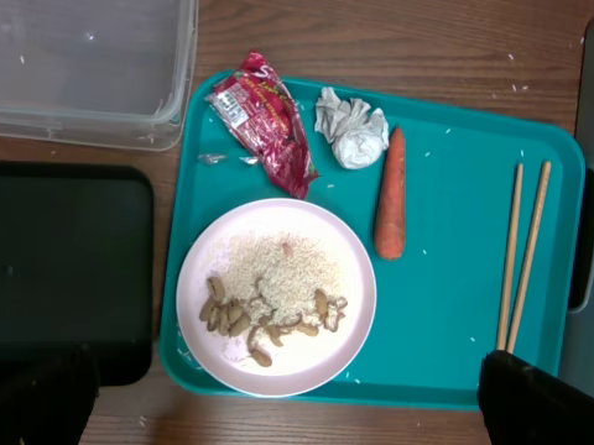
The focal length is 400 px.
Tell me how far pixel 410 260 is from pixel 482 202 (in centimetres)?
9.9

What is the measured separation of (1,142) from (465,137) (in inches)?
17.45

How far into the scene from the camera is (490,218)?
426 mm

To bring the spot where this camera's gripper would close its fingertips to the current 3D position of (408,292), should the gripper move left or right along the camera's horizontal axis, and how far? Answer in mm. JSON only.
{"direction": "right", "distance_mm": 117}

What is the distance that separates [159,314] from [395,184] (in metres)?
0.255

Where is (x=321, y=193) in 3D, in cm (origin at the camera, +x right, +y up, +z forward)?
(2.3, 2.8, 39.5)

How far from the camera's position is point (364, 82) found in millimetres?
404

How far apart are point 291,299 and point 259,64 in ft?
0.696

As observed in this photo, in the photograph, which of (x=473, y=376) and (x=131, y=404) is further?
(x=473, y=376)

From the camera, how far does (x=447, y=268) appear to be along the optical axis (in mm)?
419

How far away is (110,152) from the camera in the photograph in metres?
0.363

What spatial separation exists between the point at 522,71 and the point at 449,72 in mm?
84

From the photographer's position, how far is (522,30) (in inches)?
16.93

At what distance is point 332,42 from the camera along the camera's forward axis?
39.7 centimetres

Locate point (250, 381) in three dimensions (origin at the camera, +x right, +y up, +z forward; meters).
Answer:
(-0.044, -0.149, 0.376)

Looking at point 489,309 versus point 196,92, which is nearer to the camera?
point 196,92

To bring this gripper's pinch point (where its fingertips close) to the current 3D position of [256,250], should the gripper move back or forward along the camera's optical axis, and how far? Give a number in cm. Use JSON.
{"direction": "forward", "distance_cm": 28.4}

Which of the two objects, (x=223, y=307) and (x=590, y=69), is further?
(x=590, y=69)

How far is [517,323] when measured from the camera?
429 millimetres

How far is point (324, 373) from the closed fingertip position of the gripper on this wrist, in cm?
31.1

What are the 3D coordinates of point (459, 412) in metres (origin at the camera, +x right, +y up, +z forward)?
(0.172, -0.201, 0.425)

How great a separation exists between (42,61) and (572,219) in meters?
0.541

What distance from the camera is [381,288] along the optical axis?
0.408m

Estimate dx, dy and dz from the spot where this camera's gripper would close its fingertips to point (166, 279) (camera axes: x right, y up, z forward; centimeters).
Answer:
(-11.6, -1.8, 26.8)

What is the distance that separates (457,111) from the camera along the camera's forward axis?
0.404m
